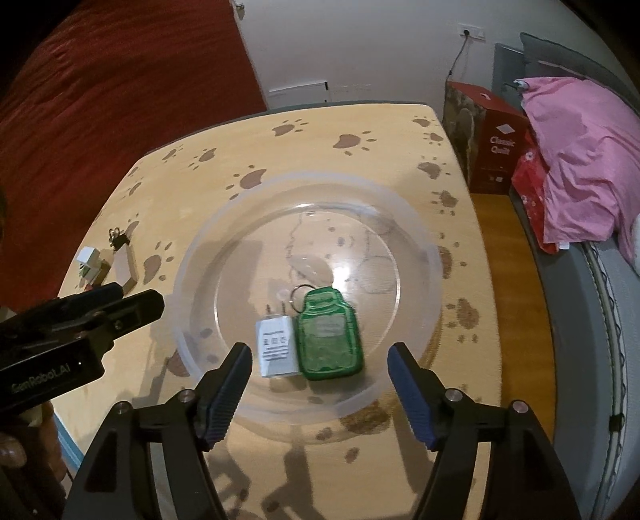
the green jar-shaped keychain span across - 4.2 centimeters
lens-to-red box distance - 78.7 centimeters
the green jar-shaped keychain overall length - 6.5 centimeters
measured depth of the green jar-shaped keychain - 16.0 centimeters
